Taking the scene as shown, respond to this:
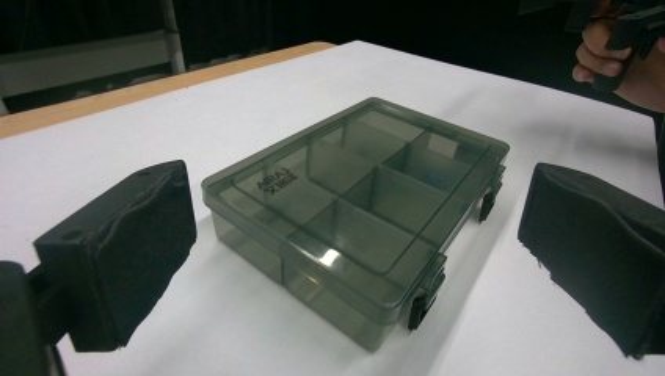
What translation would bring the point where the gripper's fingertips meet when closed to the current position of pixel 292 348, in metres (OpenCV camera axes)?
(-0.030, 0.074, 0.056)

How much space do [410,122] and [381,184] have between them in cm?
10.1

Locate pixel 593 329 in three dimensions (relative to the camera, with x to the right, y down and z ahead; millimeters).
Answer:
(149, 81, 191)

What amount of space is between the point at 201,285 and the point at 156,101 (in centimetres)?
27.9

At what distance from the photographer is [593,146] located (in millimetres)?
395

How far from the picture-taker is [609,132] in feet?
1.424

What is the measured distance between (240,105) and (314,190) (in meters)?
0.236

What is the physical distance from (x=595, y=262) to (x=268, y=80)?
0.464 metres

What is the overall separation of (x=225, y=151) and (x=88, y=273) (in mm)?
273

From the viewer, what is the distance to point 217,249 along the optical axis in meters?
0.217

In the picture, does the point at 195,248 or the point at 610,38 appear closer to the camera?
the point at 195,248

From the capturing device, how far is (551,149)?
0.379 m

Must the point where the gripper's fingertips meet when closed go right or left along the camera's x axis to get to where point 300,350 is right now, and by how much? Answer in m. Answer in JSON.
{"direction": "left", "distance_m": 0.026}

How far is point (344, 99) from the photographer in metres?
0.443

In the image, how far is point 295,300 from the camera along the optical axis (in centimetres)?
19.2

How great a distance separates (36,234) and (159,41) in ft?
5.382

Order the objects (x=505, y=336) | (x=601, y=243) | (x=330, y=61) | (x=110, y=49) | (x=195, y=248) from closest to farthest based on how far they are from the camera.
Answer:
(x=601, y=243)
(x=505, y=336)
(x=195, y=248)
(x=330, y=61)
(x=110, y=49)

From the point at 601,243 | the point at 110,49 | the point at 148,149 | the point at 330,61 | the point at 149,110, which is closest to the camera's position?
the point at 601,243

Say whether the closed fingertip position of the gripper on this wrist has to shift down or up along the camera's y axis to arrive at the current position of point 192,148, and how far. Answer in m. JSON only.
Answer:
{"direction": "up", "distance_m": 0.043}

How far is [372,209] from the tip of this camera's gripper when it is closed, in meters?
0.145

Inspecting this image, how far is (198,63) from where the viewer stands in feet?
5.640

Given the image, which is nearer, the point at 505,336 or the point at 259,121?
the point at 505,336

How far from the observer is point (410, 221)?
0.240 m

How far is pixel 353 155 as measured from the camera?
245 mm

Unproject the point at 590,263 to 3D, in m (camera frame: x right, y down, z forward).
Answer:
(0.051, 0.015, 0.067)

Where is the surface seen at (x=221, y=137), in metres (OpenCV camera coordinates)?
(-0.108, -0.050, 0.337)

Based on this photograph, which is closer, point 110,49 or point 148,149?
point 148,149
